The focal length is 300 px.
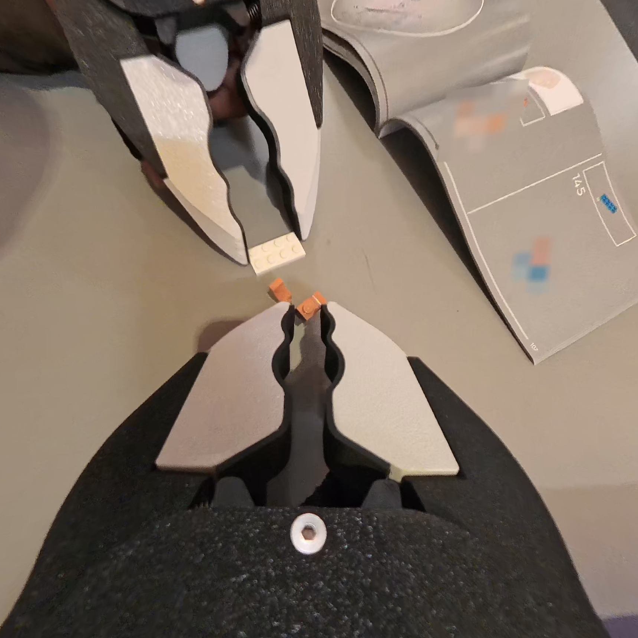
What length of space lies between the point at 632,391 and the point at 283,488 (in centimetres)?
20.8

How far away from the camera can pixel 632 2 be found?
288mm

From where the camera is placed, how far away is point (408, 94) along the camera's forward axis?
0.665ft

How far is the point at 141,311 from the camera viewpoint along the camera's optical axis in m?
0.161

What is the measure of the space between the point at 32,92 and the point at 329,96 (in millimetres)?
196

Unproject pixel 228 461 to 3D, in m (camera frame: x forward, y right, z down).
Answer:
(0.063, -0.020, 0.031)

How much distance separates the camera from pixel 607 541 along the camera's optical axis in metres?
0.154

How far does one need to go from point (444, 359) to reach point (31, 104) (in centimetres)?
30.4

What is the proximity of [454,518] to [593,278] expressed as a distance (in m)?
0.213

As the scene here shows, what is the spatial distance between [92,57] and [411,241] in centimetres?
17.1

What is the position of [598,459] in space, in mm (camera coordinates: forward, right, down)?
(166, 152, 76)

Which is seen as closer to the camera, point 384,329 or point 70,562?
point 70,562

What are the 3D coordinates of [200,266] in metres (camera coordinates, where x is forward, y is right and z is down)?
(0.172, -0.069, -0.031)

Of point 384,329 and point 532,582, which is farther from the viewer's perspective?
point 384,329

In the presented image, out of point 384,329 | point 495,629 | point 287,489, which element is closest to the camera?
point 495,629

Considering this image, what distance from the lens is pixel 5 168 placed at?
0.574 ft

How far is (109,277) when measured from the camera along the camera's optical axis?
0.163m

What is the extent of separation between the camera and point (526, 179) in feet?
0.634

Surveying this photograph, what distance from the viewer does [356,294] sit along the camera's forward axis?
178 millimetres

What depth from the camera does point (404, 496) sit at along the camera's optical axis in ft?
0.206

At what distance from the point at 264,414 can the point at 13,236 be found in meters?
0.195

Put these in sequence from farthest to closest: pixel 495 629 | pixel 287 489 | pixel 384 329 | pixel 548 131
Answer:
pixel 548 131 → pixel 384 329 → pixel 287 489 → pixel 495 629

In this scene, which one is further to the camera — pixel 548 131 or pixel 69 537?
pixel 548 131
